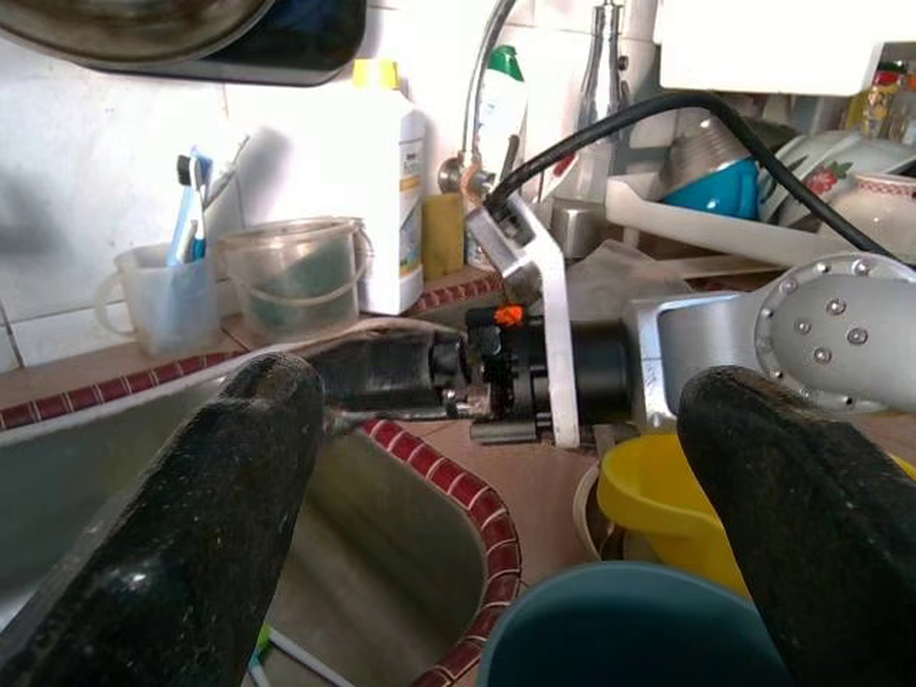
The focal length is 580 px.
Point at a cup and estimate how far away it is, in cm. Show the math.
Pixel: (173, 308)
Edge pixels: (94, 309), (215, 296)
Apparent size = sqrt((215 - 94)**2 + (309 - 296)**2) = 122 px
Physical size ~ 10.0 cm
Distance = focal length * physical size / apparent size = 580 * 10.0 / 122 = 47.5 cm
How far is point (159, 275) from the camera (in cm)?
42.6
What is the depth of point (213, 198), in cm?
42.4
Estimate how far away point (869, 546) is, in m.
0.059
